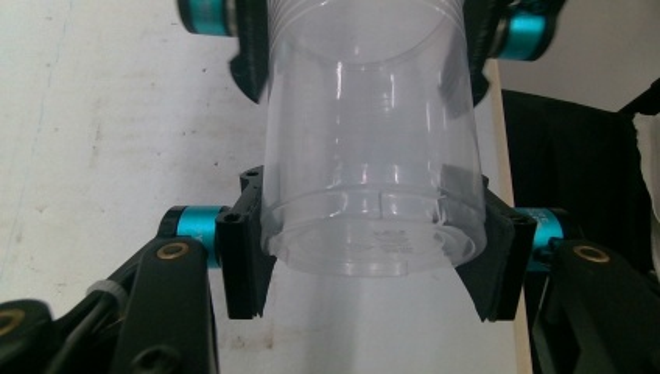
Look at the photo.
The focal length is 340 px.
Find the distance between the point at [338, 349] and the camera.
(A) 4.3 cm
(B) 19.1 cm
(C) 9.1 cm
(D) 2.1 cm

B

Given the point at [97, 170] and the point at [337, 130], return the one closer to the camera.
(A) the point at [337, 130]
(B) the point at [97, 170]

A

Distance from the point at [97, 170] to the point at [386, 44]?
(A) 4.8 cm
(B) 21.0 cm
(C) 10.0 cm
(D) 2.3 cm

B

